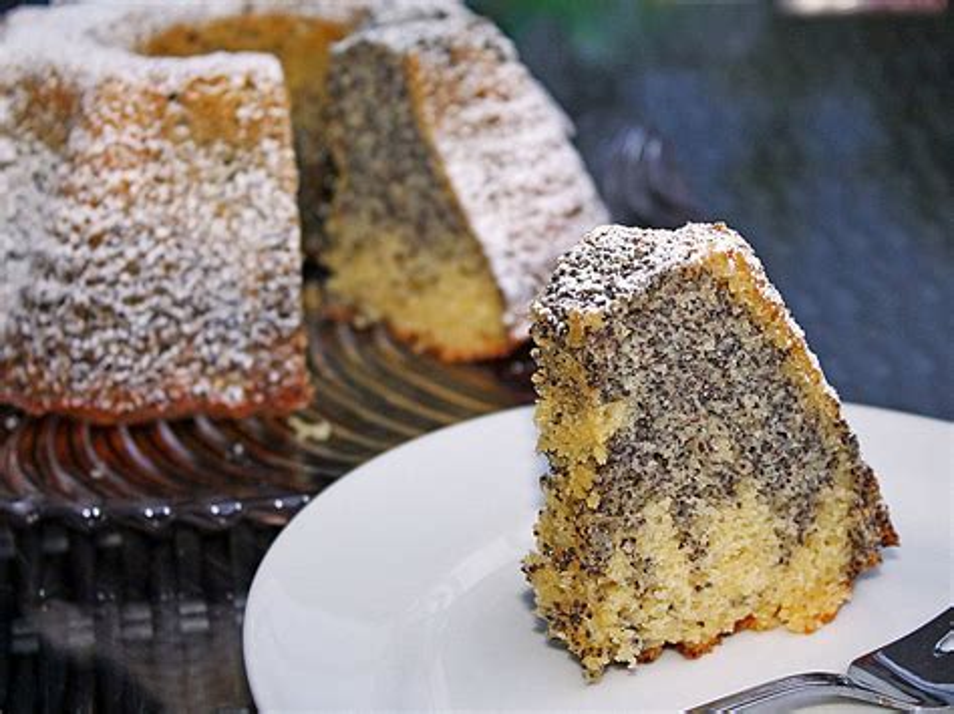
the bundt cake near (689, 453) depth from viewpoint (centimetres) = 50.4
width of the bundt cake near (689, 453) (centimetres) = 9.0
